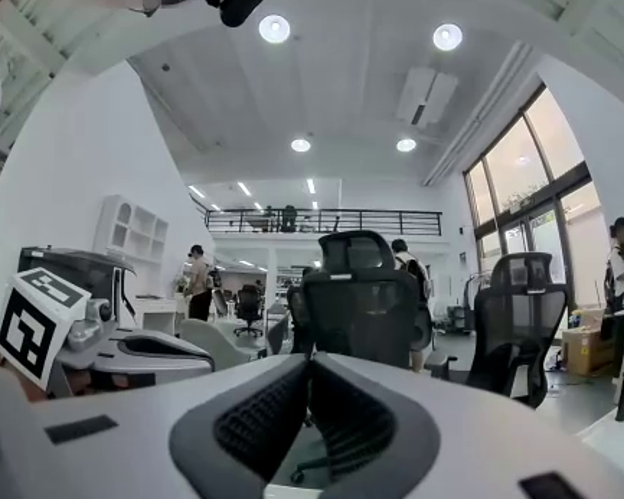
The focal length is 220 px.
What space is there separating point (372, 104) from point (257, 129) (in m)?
3.000

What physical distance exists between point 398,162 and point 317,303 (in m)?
6.255

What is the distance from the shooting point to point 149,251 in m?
2.522

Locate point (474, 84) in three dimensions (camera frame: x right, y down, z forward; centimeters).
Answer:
(318.6, -322.9, 306.9)

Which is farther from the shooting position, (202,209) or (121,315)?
(202,209)

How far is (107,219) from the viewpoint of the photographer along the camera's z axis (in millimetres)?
1907

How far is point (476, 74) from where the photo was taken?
2.875m

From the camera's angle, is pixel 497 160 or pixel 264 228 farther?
pixel 264 228

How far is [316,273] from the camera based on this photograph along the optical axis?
0.894m

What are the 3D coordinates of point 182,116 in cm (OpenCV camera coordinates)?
(-346.2, -358.1, 480.3)

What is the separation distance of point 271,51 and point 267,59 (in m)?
0.214

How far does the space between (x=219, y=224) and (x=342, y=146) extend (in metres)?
4.365

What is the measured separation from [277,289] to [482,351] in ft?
18.303

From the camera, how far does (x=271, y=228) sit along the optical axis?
656.3 cm

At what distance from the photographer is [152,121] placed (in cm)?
246.7

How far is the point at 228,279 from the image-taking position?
19.221 feet

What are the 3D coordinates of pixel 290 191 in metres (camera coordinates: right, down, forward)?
(-0.663, -1.801, 6.573)

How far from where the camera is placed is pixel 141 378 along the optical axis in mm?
124

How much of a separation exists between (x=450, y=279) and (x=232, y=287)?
576.8 centimetres

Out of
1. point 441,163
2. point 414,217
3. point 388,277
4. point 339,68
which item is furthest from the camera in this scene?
point 414,217

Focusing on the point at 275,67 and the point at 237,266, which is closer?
the point at 275,67

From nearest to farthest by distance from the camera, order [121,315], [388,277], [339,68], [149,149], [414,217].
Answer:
[388,277] < [121,315] < [149,149] < [339,68] < [414,217]

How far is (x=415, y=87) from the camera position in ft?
11.599
